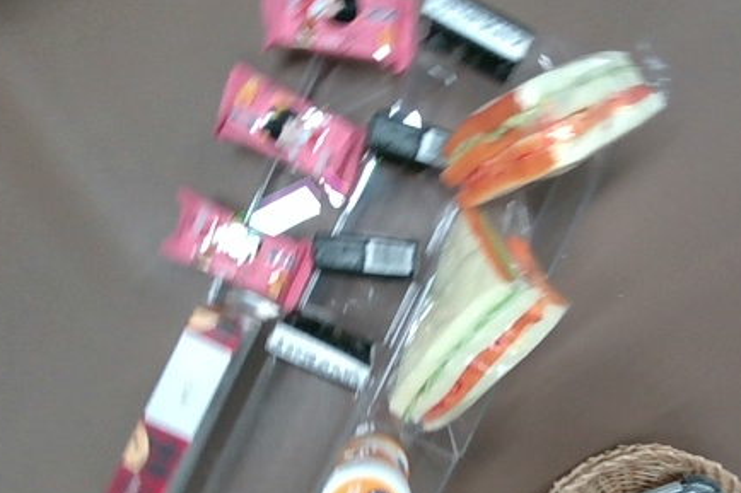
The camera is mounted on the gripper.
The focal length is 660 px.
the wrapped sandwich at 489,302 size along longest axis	13.7 centimeters
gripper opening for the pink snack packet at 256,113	5.1 centimeters
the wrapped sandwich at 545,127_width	4.8 centimeters
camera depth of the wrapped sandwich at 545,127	34.8 centimeters
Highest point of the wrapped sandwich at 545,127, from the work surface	25.4 centimeters
